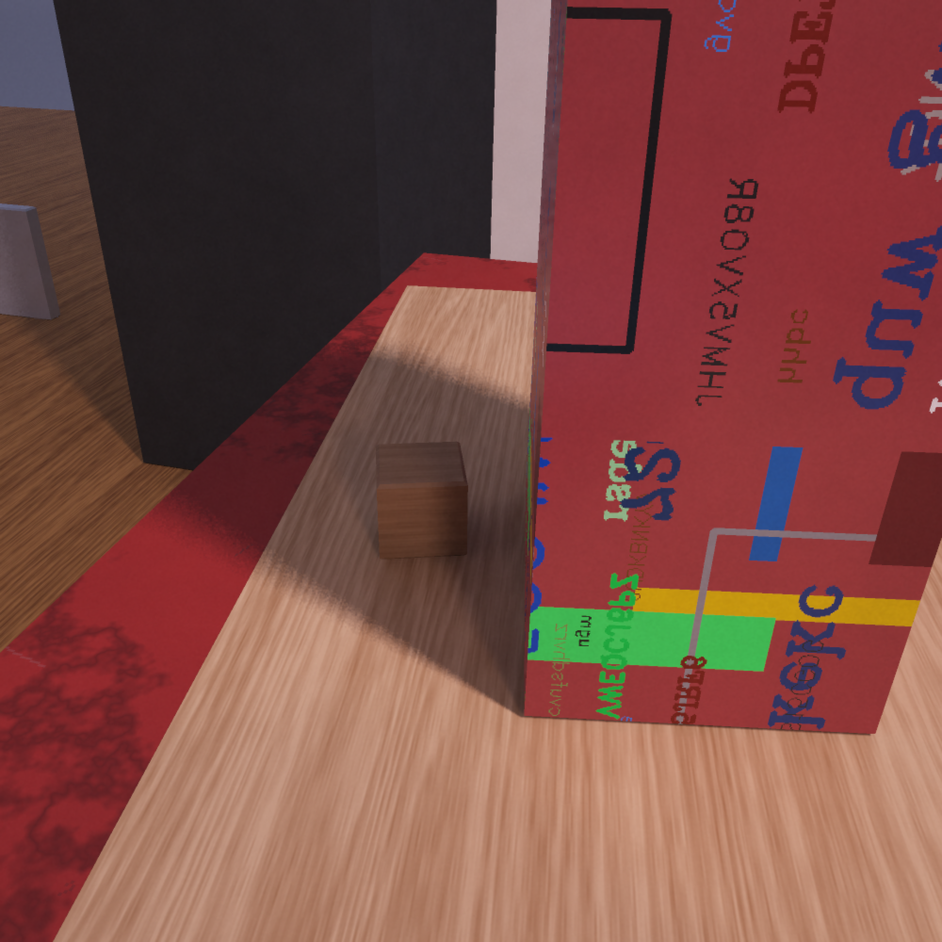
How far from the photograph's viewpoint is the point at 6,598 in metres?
1.243

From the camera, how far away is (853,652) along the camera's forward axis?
0.159 m

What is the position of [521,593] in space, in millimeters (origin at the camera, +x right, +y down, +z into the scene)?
(12, 28, 206)

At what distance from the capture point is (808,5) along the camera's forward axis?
109 millimetres

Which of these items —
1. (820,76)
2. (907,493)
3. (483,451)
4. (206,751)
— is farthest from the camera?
(483,451)

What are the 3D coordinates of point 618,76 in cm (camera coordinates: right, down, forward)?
(1.9, -5.1, 11.4)

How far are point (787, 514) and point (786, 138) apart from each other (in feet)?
0.194

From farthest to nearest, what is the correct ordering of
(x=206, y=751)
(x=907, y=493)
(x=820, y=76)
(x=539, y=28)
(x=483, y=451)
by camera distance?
1. (x=539, y=28)
2. (x=483, y=451)
3. (x=206, y=751)
4. (x=907, y=493)
5. (x=820, y=76)

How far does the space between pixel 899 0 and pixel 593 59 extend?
0.037 metres

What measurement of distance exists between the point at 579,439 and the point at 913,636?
104 millimetres

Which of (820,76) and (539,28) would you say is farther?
(539,28)

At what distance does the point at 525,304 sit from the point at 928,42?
10.56 inches

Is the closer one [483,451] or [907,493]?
[907,493]

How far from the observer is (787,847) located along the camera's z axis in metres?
0.148

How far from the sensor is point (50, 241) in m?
2.755

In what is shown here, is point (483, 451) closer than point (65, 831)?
No

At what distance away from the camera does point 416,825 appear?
5.93 inches

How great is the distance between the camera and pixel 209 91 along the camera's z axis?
3.988 feet

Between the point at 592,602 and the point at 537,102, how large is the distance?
501 millimetres

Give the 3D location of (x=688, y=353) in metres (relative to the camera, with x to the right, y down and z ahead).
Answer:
(0.032, -0.017, 0.133)

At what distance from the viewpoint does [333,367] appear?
12.46 inches

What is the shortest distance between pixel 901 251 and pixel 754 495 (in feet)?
0.140

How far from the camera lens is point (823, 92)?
0.114m
